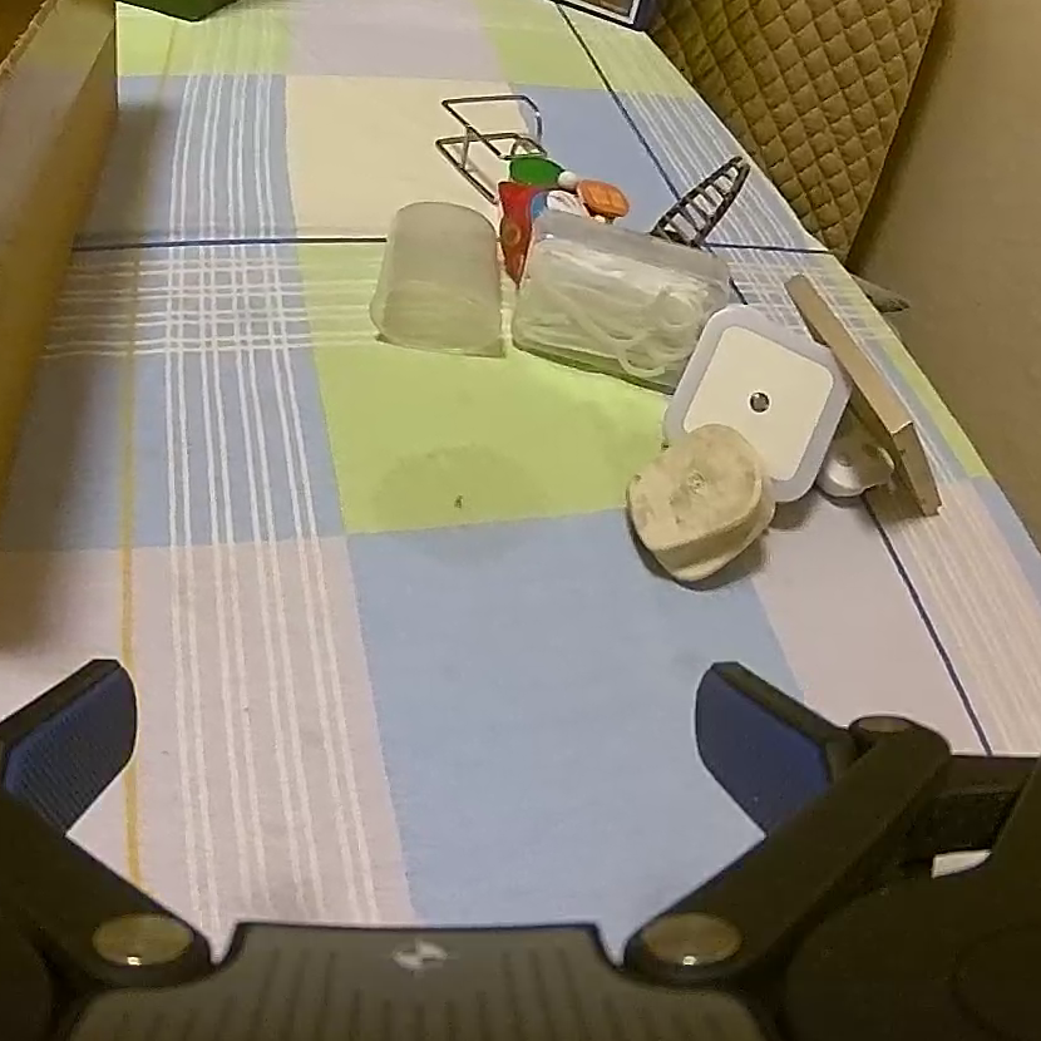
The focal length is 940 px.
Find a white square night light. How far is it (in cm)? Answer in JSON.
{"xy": [758, 396], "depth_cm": 34.6}
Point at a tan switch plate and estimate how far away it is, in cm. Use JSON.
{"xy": [871, 388], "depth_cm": 32.9}
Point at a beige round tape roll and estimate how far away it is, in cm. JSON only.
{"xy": [697, 503], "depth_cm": 31.6}
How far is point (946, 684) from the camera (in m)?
0.31
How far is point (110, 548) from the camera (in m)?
0.30
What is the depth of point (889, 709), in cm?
30.1
